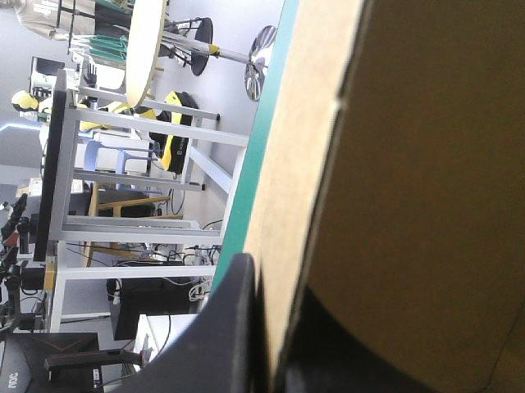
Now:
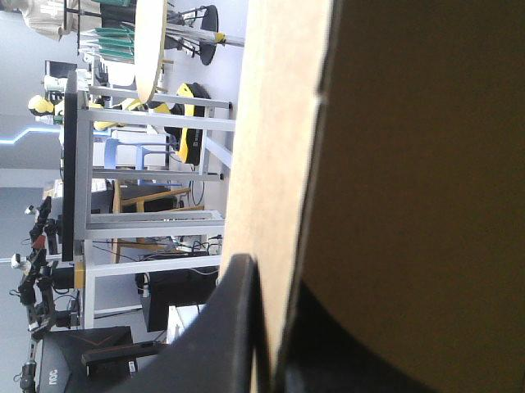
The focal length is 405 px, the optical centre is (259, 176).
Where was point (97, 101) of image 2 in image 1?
[82, 101]
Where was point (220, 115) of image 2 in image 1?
[207, 126]
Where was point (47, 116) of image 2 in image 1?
[31, 113]
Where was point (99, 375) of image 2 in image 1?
[61, 381]
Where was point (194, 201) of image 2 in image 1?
[172, 210]
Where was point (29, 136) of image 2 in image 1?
[8, 131]
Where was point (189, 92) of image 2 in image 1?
[178, 101]
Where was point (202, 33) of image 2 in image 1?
[196, 44]
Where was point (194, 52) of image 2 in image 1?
[185, 62]
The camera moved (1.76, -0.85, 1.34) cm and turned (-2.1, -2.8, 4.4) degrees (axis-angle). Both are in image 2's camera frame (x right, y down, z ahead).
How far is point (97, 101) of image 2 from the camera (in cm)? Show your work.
In image 1: (82, 101)
Lens distortion: small
Without the rotation = (82, 101) rotated by (2.1, 2.8, -4.4) degrees = (98, 100)
Parallax in x = 98 − 97 = 1 px, too small to triangulate
Depth ≈ 334.2 cm
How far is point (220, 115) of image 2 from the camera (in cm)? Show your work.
In image 1: (207, 126)
Lens distortion: small
Without the rotation = (207, 126) rotated by (2.1, 2.8, -4.4) degrees = (223, 115)
Parallax in x = 223 − 220 = 3 px, too small to triangulate
Depth ≈ 316.8 cm
